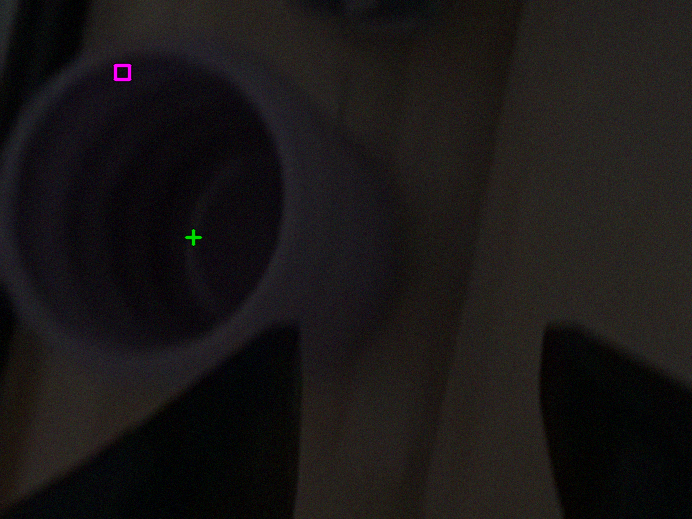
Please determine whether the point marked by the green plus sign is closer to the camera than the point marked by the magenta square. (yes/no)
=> no
